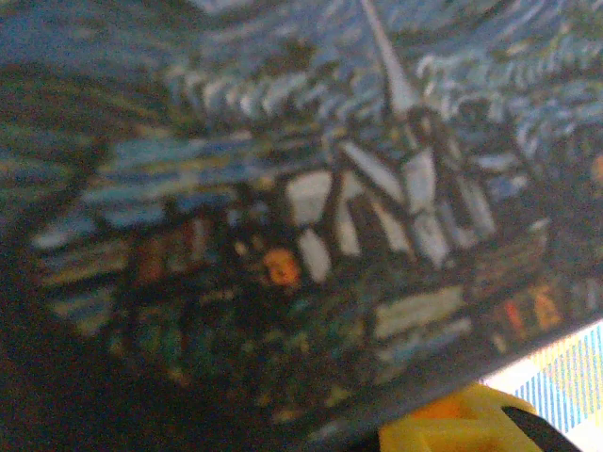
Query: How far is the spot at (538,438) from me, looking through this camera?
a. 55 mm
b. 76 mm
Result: a
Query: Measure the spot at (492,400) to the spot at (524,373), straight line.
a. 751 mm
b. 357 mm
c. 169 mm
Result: a
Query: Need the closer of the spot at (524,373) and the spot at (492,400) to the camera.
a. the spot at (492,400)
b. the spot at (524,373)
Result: a
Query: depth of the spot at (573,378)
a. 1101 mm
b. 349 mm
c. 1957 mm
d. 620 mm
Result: d
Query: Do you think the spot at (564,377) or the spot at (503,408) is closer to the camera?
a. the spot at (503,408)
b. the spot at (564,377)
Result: a
